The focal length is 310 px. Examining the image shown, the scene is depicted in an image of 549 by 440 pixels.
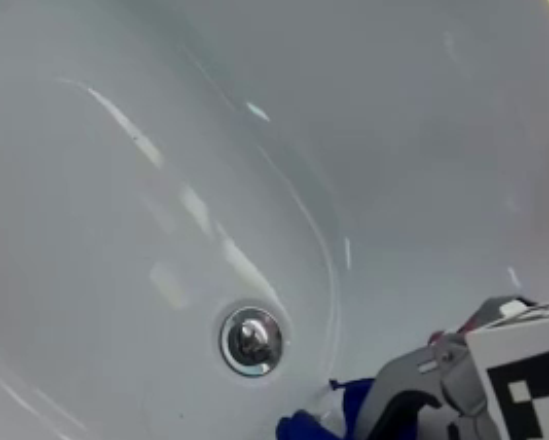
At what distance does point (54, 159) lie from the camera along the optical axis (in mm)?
261

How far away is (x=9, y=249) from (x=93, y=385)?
0.448ft

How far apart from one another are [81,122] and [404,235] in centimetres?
34.8

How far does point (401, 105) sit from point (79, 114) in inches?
12.59

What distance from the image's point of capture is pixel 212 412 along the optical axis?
9.28 inches

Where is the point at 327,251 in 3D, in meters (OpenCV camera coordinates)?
(0.061, 0.035, 0.351)

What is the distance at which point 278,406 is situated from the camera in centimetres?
26.3

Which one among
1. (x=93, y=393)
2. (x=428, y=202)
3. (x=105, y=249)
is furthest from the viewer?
(x=428, y=202)

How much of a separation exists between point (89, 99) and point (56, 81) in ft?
0.15

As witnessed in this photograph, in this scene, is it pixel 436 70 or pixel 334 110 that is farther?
pixel 334 110

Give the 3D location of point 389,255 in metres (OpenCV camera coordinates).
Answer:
(0.125, 0.035, 0.327)

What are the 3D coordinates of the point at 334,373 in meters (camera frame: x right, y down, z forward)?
(0.065, 0.158, 0.295)

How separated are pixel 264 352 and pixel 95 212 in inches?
8.11

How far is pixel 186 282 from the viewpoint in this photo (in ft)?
0.90

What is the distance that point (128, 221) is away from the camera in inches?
10.74

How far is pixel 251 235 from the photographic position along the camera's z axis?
32.2cm

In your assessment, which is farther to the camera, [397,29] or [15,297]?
[397,29]

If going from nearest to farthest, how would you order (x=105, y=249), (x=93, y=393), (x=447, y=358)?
1. (x=447, y=358)
2. (x=93, y=393)
3. (x=105, y=249)

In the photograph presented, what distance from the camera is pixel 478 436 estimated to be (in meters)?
0.12

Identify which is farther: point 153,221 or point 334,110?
point 334,110

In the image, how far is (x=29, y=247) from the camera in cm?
22.4

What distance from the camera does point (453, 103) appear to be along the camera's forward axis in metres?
0.29

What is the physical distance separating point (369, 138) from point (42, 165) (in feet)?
1.05
